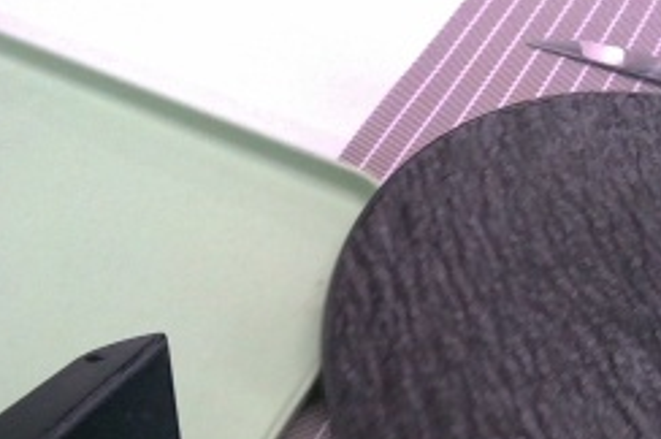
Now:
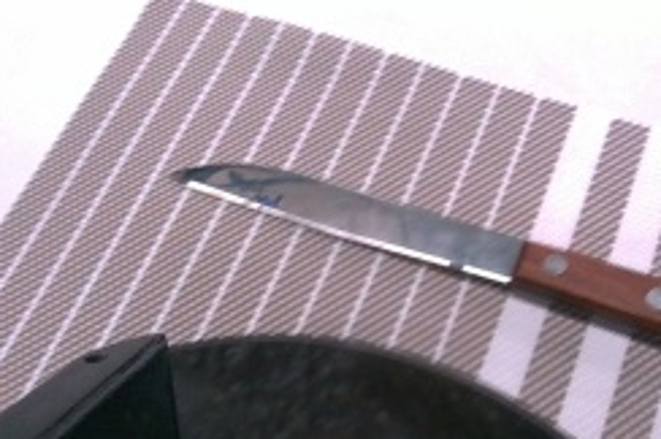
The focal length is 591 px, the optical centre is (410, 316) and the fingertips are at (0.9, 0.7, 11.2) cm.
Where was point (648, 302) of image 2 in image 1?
out of view
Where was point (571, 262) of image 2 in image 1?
out of view
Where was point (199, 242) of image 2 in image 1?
[548, 76]
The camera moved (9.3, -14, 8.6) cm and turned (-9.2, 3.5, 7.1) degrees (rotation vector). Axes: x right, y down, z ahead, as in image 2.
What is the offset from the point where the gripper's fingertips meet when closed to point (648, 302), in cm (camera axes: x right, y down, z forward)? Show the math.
In image 1: out of view, so can't triangulate
Depth ≈ 14.6 cm
Right of the camera = (x − centre x) × depth ÷ focal length = (648 − 410) × 14.6 ÷ 591 = 5.9 cm
Down from the camera = (y − centre y) × depth ÷ focal length = (302 − 316) × 14.6 ÷ 591 = -0.3 cm
From the fingertips = (right, down, depth) − fingertips = (5.9, -0.3, 14.6) − (0.9, 0.7, 11.2) = (5.0, -1.0, 3.4) cm
Between the fingers? no
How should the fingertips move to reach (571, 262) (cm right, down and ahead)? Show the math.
In image 1: out of view, so can't triangulate
Depth ≈ 15.1 cm
Right of the camera = (x − centre x) × depth ÷ focal length = (571 − 410) × 15.1 ÷ 591 = 4.1 cm
Down from the camera = (y − centre y) × depth ÷ focal length = (262 − 316) × 15.1 ÷ 591 = -1.4 cm
From the fingertips = (right, down, depth) − fingertips = (4.1, -1.4, 15.1) − (0.9, 0.7, 11.2) = (3.2, -2.1, 3.9) cm
Between the fingers? no
